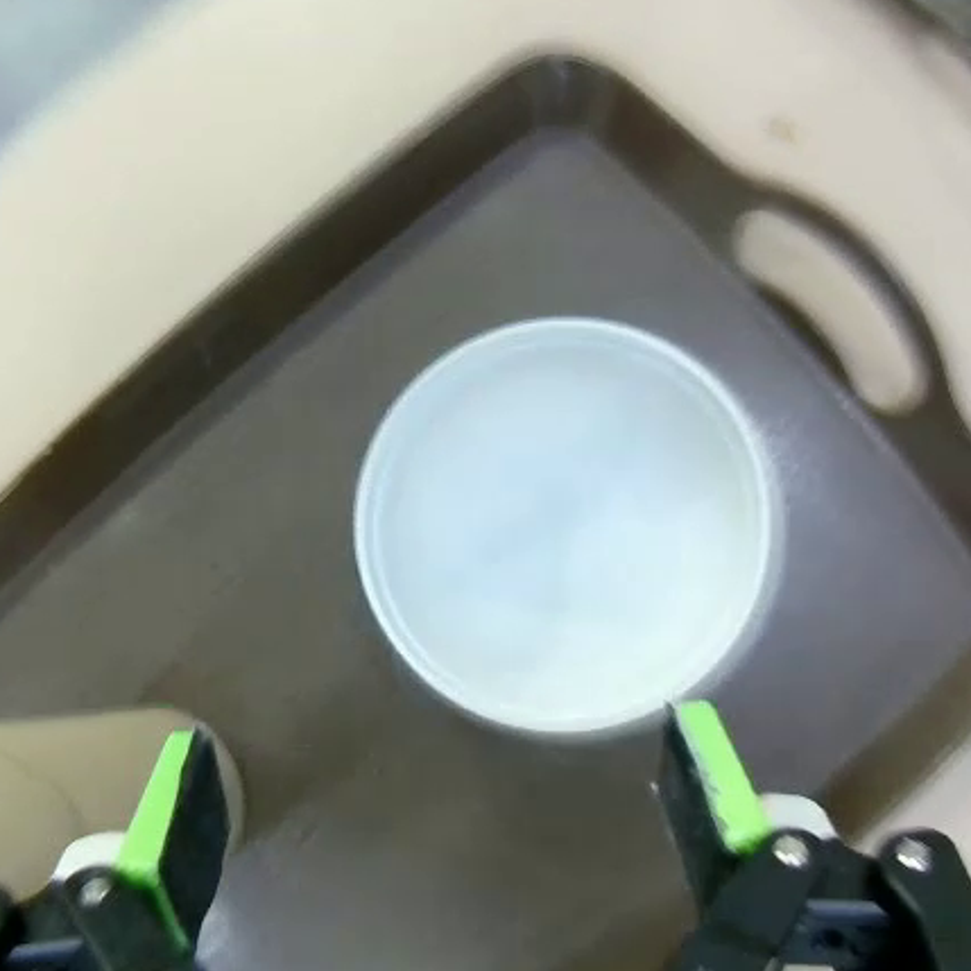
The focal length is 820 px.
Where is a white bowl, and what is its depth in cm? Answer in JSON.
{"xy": [569, 523], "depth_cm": 25.8}
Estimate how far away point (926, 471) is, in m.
0.244
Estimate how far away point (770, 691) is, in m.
0.249
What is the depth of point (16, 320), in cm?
32.6
